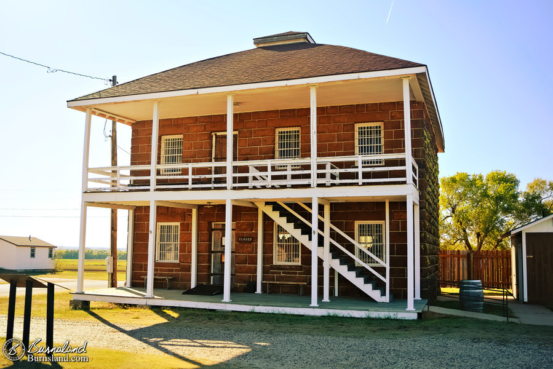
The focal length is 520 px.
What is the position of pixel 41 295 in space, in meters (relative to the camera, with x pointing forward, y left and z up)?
(21.67, 9.79, -4.63)

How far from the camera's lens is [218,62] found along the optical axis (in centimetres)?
1903

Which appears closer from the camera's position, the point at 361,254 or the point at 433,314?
the point at 433,314

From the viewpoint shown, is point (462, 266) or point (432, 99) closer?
point (432, 99)

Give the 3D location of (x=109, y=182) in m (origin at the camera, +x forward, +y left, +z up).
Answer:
(17.73, 5.71, 0.07)

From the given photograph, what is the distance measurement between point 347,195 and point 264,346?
5286mm

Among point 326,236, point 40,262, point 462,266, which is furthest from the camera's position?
point 40,262

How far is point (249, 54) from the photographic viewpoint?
1955 cm

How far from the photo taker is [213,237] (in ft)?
62.5

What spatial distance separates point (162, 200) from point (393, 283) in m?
7.68

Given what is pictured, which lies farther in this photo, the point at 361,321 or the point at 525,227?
the point at 525,227

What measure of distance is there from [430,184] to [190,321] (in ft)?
33.8

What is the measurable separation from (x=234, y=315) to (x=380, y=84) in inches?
301

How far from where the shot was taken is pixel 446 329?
11852mm

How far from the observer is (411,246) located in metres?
13.1

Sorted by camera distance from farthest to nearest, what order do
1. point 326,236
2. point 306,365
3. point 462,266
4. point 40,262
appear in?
point 40,262 > point 462,266 > point 326,236 > point 306,365

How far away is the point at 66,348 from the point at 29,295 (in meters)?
1.31

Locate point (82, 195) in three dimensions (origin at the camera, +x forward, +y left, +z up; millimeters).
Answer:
(16828, 6272, -348)

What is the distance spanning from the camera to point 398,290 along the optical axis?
53.3ft

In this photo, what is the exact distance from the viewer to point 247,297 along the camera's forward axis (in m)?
16.0

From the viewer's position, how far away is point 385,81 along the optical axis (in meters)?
14.4

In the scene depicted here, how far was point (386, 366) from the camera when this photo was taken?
336 inches

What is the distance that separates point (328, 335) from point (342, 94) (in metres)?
7.73
